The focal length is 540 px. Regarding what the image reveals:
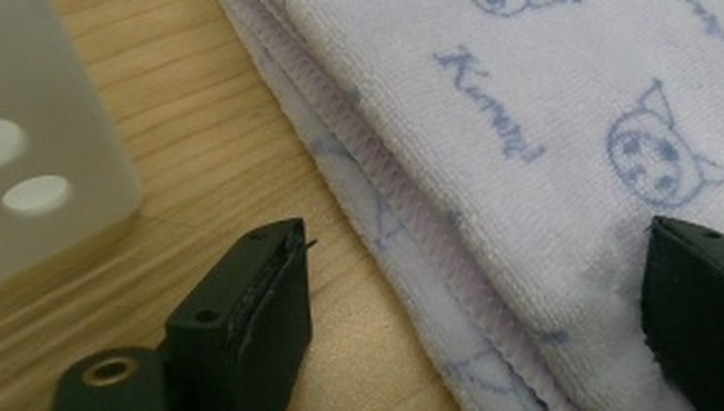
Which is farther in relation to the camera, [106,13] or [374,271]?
[106,13]

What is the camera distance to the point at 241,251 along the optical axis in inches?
3.25

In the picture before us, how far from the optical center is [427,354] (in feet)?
0.338

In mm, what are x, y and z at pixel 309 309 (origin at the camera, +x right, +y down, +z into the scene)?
(-10, 20, 104)

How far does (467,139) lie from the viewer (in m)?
0.083

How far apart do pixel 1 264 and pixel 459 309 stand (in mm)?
79

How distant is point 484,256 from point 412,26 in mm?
47

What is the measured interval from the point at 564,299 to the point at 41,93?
7.6 cm

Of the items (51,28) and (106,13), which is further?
(106,13)

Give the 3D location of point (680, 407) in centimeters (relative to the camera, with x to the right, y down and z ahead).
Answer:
(4.5, 2.9, 7.2)

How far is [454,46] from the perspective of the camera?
91 mm

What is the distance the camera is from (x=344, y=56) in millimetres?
88

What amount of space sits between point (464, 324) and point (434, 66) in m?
0.044

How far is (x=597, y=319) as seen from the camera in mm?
76

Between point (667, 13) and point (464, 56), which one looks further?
point (667, 13)

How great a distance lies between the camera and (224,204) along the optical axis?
4.57 inches

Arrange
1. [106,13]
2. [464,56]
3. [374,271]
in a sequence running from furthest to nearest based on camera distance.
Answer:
[106,13] → [374,271] → [464,56]

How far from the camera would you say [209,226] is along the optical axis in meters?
0.114

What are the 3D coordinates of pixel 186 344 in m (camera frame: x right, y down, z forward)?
(-0.020, 0.016, 0.065)

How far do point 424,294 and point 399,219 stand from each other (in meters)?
0.015

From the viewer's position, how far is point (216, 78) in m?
0.131

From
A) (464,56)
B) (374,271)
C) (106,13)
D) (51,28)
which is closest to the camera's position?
(51,28)
